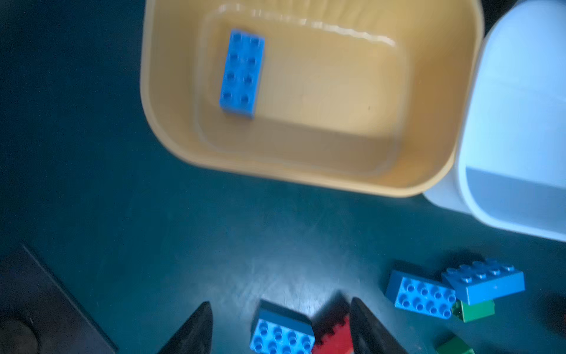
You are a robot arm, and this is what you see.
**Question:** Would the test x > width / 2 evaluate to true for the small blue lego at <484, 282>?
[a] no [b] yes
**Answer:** b

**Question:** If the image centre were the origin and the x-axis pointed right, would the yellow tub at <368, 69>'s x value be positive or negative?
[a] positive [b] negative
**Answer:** a

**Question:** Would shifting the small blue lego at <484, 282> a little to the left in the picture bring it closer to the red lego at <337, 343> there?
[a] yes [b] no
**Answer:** a

